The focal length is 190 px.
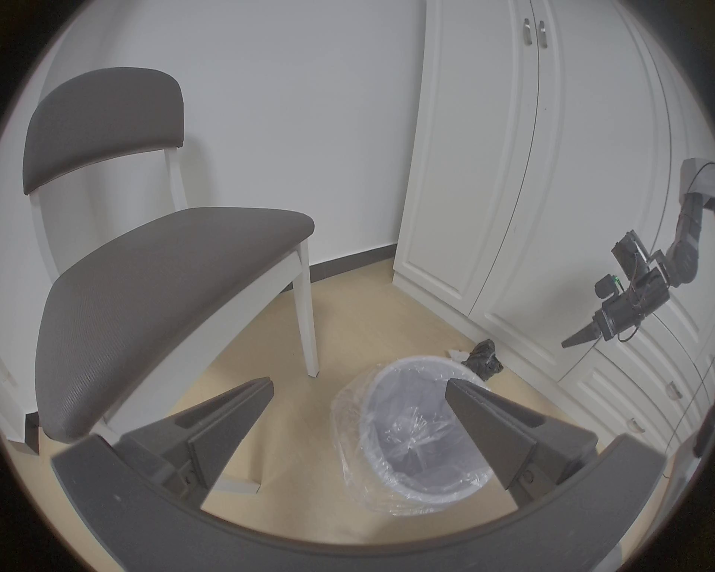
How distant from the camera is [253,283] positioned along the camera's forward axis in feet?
0.603

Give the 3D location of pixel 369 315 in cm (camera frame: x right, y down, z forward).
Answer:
(4.5, 11.3, 75.1)

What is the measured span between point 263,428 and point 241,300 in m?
0.407

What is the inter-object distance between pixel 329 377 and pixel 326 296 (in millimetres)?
377

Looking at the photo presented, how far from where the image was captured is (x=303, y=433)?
38.2 centimetres

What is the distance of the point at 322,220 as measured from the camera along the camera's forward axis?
76.9 centimetres

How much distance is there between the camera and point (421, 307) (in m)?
0.818

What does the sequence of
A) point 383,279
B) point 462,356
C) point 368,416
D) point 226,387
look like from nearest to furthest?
point 368,416 → point 226,387 → point 462,356 → point 383,279

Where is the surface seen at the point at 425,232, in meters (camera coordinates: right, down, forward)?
(0.258, -0.206, 0.694)

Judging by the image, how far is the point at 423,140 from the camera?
0.557 m

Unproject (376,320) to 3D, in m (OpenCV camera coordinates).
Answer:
(0.071, 0.131, 0.732)

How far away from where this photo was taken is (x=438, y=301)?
756mm

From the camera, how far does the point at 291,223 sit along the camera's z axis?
0.794ft

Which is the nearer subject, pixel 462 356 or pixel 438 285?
pixel 462 356

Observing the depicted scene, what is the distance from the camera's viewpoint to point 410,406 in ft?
1.077

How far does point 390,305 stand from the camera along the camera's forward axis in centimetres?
81.6

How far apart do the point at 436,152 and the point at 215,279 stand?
71.7cm

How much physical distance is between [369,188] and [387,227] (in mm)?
266

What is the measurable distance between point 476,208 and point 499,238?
0.383 feet

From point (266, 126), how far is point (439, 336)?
3.089 feet

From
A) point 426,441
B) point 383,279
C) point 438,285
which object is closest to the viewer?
point 426,441

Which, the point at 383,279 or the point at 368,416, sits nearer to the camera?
the point at 368,416

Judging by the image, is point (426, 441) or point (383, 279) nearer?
point (426, 441)
